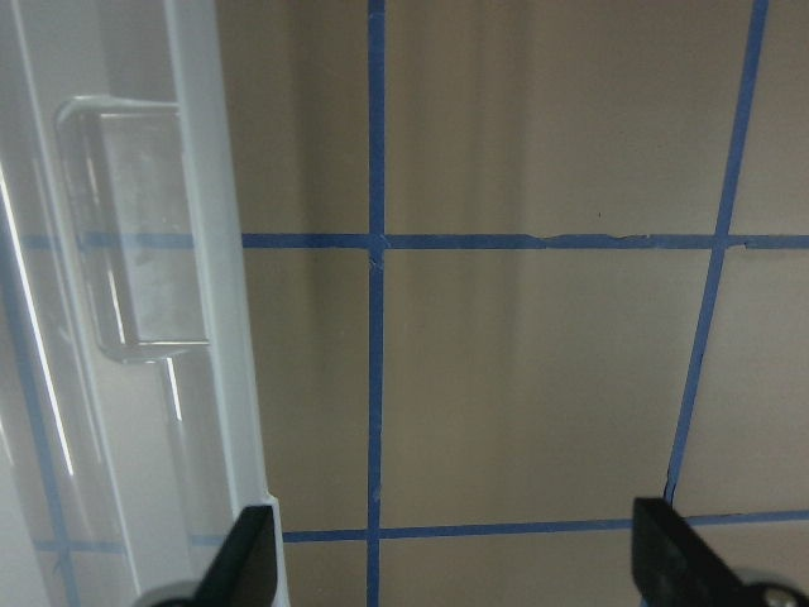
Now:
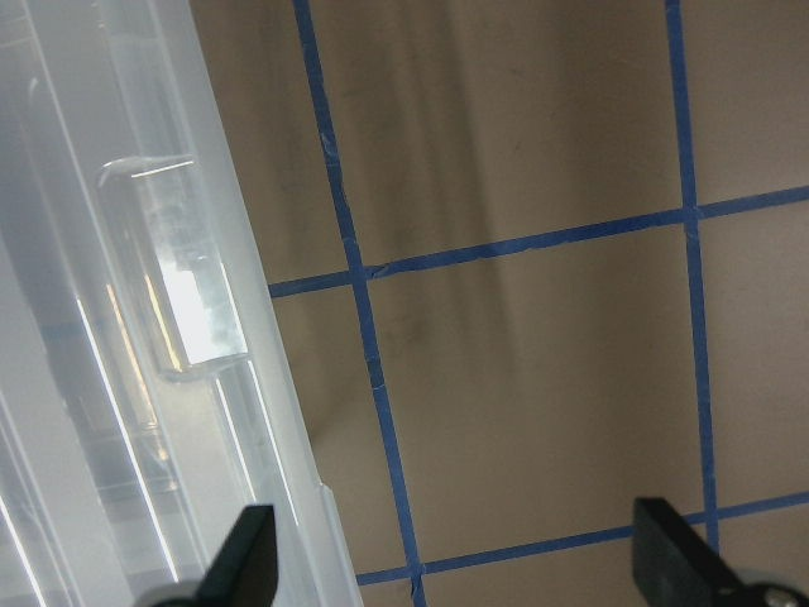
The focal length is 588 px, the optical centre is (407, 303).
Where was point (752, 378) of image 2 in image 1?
[426, 413]
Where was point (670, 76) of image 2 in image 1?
[365, 91]
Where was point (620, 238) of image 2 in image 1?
[298, 253]
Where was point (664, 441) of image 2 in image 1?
[332, 459]
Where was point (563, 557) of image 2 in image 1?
hidden
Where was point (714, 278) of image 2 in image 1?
[396, 311]
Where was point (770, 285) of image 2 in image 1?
[453, 326]
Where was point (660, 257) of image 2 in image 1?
[340, 279]
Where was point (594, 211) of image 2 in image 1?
[272, 220]
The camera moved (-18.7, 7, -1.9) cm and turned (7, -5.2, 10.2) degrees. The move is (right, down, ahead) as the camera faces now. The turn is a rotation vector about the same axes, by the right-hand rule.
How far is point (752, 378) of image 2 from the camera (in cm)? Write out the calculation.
In image 1: (426, 413)
Lens distortion: small
Without the rotation = (426, 413) rotated by (-7, 5.2, -10.2) degrees = (508, 480)
Shift in x = 508 − 752 = -244 px
Pixels from centre = 508 − 407 = 101 px
Depth = (focal length × move right − pixels from centre × move ahead) / shift = (588 × (-18.7) − 101 × (-1.9)) / (-244) = (-10995.6 − (-191.9)) / (-244) = -10803.7 / (-244) = 44.3 cm
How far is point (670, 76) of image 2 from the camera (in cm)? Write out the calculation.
In image 1: (365, 91)
Lens distortion: small
Without the rotation = (365, 91) rotated by (-7, 5.2, -10.2) degrees = (390, 175)
Shift in x = 390 − 670 = -280 px
Pixels from centre = 390 − 407 = -17 px
Depth = (focal length × move right − pixels from centre × move ahead) / shift = (588 × (-18.7) − (-17) × (-1.9)) / (-280) = (-10995.6 − 32.3) / (-280) = -11027.9 / (-280) = 39.4 cm
